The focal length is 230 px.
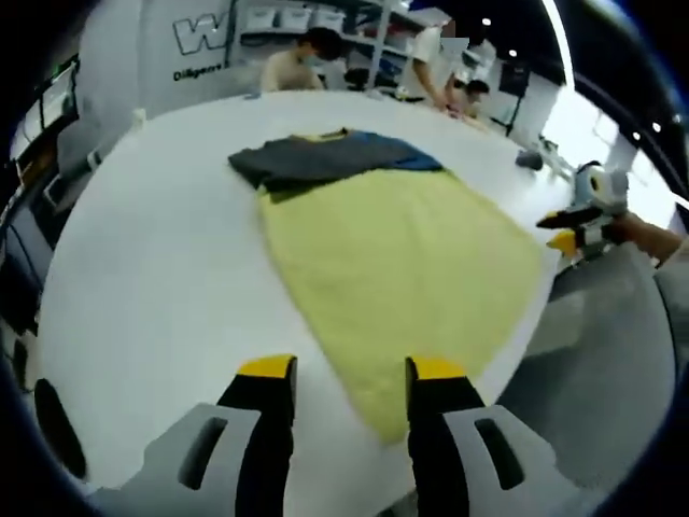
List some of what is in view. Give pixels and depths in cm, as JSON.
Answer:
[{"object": "round white table", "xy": [162, 259], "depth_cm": 16.9}]

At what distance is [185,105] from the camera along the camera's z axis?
1512mm

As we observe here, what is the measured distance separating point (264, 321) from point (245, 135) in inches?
15.82

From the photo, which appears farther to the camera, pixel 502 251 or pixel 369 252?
pixel 502 251

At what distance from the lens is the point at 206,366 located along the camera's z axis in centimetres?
12.3

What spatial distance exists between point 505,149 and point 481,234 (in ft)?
3.324

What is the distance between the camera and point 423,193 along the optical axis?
1.030ft

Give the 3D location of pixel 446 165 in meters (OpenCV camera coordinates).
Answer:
(0.204, -0.198, 0.429)

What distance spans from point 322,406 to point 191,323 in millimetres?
115

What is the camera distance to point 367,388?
0.137 m

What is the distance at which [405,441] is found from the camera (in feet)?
0.374

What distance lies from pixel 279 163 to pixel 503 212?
38.6 centimetres

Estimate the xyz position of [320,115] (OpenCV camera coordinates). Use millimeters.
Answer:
(-81, -386, 530)

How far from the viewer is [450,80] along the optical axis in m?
1.195

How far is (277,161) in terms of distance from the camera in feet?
0.991

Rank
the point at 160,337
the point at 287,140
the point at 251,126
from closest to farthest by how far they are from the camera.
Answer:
the point at 160,337, the point at 287,140, the point at 251,126

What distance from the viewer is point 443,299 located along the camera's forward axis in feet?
0.639

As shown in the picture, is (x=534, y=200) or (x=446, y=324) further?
(x=534, y=200)
